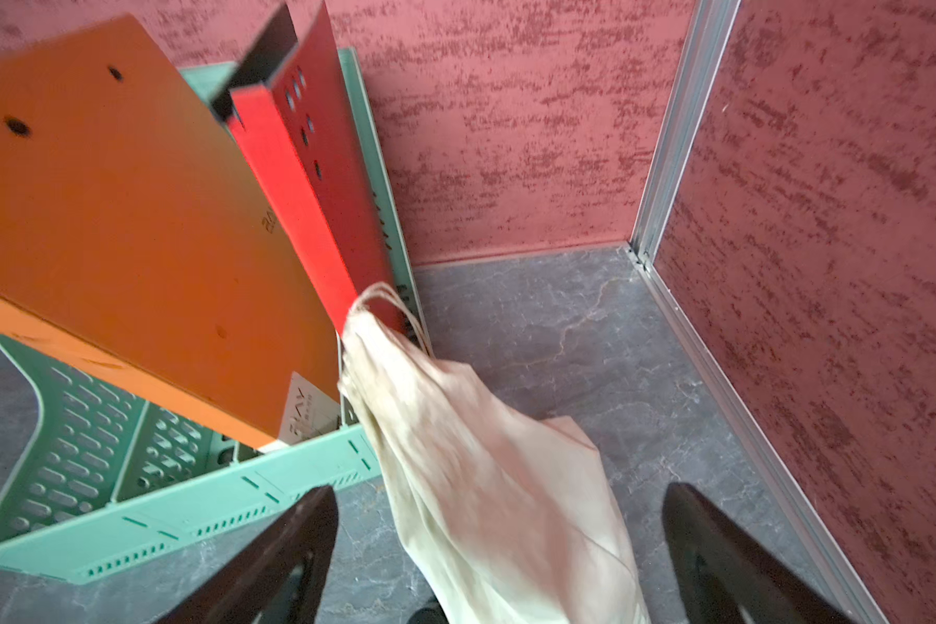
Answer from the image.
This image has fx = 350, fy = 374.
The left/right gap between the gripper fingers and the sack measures 3 mm to the right.
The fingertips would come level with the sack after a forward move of 65 mm.
